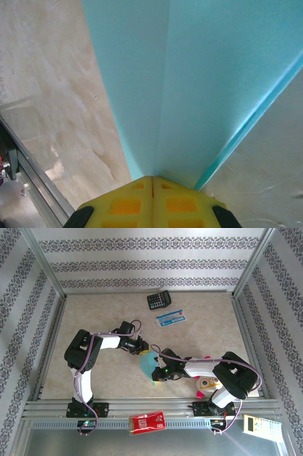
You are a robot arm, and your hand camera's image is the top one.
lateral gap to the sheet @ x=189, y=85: right by 0.5 in
